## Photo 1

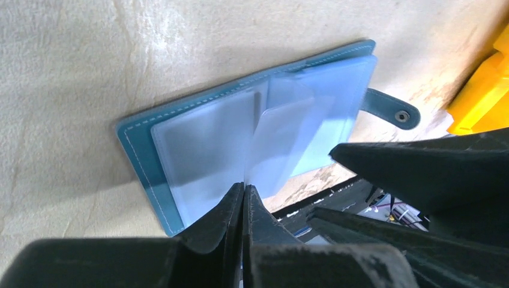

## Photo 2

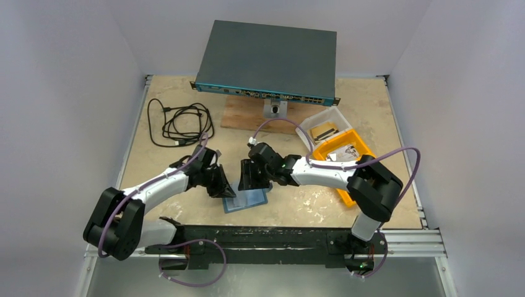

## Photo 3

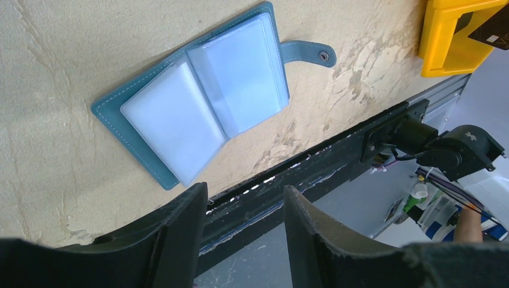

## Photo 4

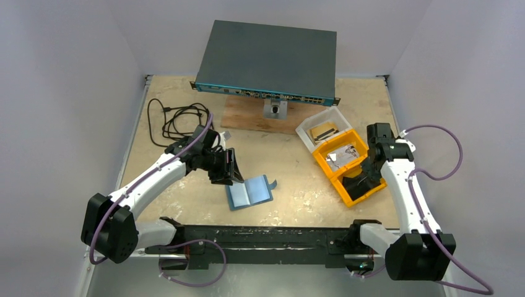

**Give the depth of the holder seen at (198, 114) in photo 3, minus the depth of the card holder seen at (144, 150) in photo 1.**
99 mm

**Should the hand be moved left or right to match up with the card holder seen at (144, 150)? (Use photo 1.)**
Left

